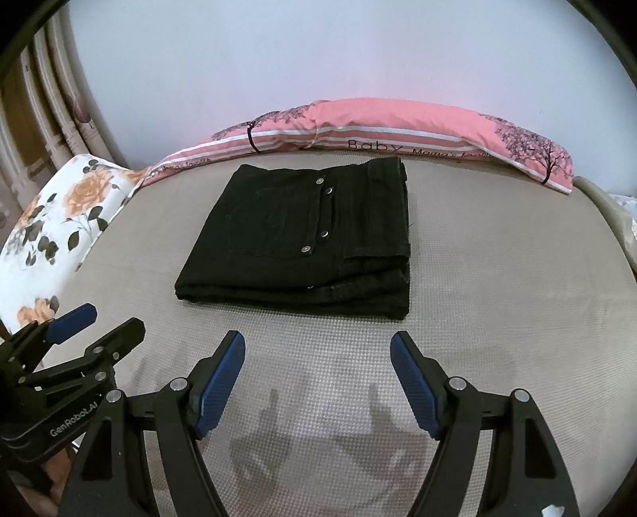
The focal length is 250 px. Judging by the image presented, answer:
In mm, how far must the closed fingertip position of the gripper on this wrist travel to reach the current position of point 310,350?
101

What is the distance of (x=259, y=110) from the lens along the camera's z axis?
21.18 inches

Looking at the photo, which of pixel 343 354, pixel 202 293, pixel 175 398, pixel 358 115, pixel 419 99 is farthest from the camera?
pixel 419 99

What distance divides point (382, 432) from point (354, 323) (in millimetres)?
107

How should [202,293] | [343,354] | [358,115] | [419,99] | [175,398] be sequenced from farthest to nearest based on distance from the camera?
[419,99]
[358,115]
[202,293]
[343,354]
[175,398]

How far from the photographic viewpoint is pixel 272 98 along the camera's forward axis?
1.657 feet

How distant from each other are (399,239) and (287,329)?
0.138 m

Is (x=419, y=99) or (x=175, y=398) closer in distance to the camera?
(x=175, y=398)

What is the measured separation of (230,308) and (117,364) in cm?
19.2

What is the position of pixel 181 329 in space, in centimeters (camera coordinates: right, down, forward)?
(-15.9, 7.1, 25.4)

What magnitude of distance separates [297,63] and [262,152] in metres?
0.247

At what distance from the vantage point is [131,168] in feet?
2.620

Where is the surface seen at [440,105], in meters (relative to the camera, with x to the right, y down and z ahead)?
(0.217, -0.289, 0.323)

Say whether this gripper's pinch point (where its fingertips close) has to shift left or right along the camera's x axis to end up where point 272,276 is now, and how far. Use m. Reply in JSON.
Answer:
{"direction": "left", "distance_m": 0.044}

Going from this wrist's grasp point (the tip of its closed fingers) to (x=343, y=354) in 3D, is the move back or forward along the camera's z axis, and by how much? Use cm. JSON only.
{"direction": "forward", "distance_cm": 8.6}

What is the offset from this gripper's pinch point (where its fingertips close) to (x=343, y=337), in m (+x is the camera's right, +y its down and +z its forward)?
(0.024, 0.027, 0.096)

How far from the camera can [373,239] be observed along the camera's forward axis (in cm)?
22.8

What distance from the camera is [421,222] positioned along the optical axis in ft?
0.956

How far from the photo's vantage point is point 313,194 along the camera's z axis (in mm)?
289

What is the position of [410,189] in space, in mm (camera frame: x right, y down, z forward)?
(136, -116, 329)

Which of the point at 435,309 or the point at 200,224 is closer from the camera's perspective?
the point at 435,309

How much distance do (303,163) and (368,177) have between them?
17.8 centimetres

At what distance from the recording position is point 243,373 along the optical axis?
0.710 feet

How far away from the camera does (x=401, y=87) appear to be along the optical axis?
0.409 metres

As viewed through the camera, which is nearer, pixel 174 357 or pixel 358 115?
pixel 174 357

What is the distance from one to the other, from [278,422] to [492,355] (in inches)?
8.18

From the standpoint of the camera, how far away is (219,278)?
252 mm
